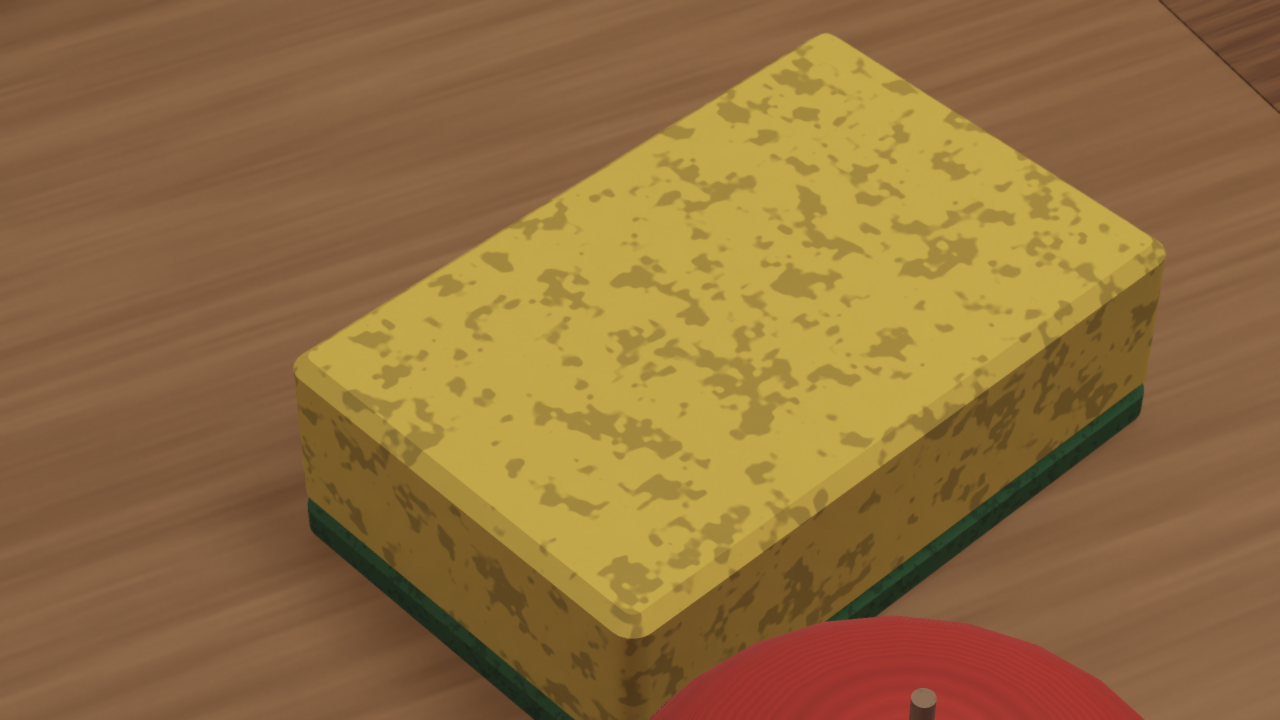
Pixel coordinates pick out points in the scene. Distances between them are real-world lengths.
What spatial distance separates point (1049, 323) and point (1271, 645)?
0.051 m

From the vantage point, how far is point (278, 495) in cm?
43.9

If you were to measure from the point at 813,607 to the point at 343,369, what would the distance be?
2.64 inches

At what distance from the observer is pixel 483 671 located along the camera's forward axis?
0.414m

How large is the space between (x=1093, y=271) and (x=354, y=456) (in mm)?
100

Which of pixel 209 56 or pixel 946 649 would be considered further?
pixel 209 56

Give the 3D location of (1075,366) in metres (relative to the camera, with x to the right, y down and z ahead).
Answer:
(0.058, 0.001, 0.425)

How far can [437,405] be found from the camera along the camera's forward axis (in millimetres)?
405

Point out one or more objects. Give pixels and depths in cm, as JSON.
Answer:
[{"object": "sponge", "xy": [726, 387], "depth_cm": 40.8}]

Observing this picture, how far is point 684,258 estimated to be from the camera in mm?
425

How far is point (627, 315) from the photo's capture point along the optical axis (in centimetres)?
41.7

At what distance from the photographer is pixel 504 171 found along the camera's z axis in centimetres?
48.7

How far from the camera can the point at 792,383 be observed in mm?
408

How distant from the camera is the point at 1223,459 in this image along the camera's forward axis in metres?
0.444

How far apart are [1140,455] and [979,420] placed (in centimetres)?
4.1

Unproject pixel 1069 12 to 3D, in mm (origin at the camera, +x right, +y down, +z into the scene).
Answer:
(69, -56, 514)

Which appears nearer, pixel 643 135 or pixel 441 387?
pixel 441 387

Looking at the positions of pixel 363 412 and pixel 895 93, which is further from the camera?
pixel 895 93
